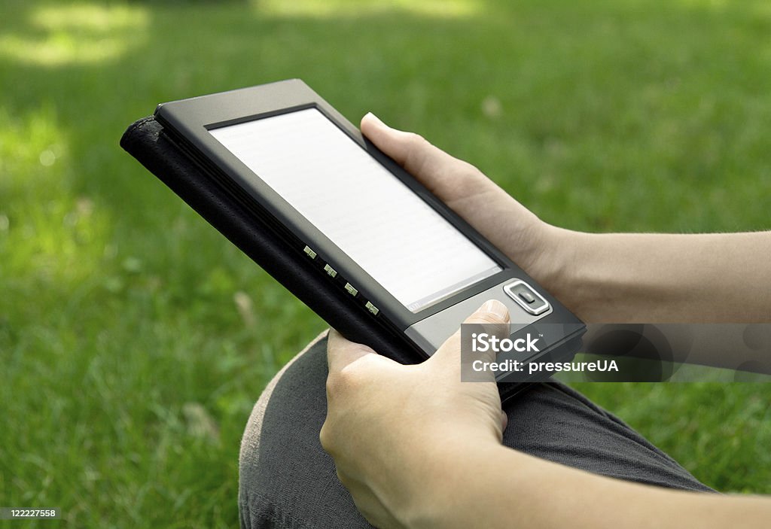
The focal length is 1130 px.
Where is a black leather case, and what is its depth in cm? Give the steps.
Pixel: (262, 242)
Edges: (126, 132), (509, 396)
Apparent size = sqrt((509 - 126)^2 + (396 - 132)^2) = 465 px
True size ≈ 16.8 cm
Distance = focal length * true size / apparent size = 1130 * 16.8 / 465 = 40.8 cm
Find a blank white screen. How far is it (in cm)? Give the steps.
Pixel: (358, 205)
Edges: (245, 123), (469, 284)
Apparent size = sqrt((469 - 245)^2 + (284 - 123)^2) = 276 px
True size ≈ 10.9 cm
Distance = focal length * true size / apparent size = 1130 * 10.9 / 276 = 44.6 cm
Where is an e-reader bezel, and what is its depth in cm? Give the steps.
Pixel: (287, 218)
Edges: (161, 104), (571, 320)
Apparent size = sqrt((571 - 161)^2 + (320 - 104)^2) = 463 px
True size ≈ 16.9 cm
Distance = focal length * true size / apparent size = 1130 * 16.9 / 463 = 41.2 cm
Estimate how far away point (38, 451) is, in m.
0.532
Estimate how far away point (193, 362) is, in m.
0.605
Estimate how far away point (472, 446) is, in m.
0.335
